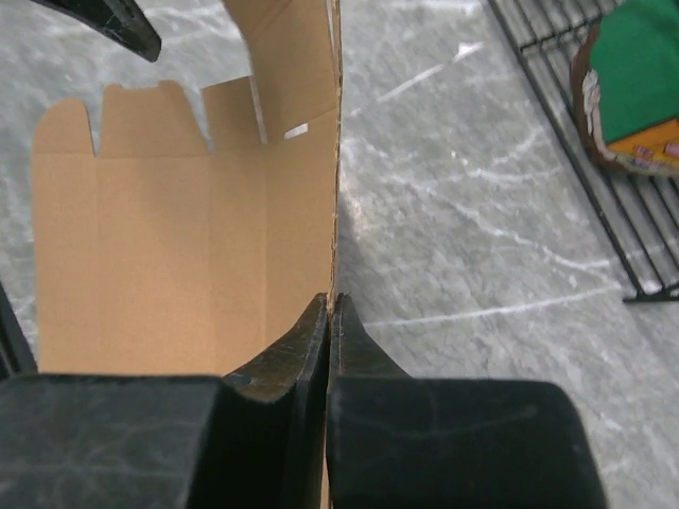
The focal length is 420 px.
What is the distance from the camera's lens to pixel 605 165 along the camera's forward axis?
320mm

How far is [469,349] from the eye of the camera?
0.308 m

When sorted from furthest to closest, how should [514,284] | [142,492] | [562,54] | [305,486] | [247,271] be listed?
[562,54]
[514,284]
[247,271]
[305,486]
[142,492]

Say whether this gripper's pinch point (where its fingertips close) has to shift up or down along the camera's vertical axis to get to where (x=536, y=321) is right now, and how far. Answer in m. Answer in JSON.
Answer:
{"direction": "down", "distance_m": 0.033}

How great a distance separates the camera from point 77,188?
316mm

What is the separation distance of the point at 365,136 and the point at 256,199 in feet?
0.372

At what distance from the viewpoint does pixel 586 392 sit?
301 mm

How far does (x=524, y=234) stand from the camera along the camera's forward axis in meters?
0.318

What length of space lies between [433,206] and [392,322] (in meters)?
0.095

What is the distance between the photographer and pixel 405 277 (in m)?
0.316

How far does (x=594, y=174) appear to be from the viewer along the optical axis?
321 mm

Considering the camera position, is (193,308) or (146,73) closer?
(193,308)

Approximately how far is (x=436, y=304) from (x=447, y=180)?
0.097m

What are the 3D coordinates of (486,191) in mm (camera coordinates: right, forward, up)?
(108, 323, 47)

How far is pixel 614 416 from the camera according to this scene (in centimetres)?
29.8

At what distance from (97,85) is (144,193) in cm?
12.1

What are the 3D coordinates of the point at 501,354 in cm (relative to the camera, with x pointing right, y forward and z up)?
(11.3, 30.6, -7.6)

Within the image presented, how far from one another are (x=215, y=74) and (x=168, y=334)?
212 millimetres

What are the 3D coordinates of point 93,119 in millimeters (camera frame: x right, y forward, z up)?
(-209, 340, 109)

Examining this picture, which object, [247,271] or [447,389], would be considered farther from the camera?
[247,271]

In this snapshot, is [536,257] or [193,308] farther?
[536,257]

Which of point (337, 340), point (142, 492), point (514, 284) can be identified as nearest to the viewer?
point (142, 492)

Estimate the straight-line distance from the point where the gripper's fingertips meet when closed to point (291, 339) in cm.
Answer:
5.0

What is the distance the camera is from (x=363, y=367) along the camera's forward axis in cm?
8.3

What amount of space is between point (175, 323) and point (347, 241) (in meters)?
0.136

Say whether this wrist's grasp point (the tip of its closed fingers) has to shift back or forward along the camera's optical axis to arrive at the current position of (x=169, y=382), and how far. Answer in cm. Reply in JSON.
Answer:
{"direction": "back", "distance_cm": 11.5}

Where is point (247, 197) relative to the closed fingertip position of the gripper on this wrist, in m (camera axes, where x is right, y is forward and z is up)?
(-0.060, 0.124, 0.054)
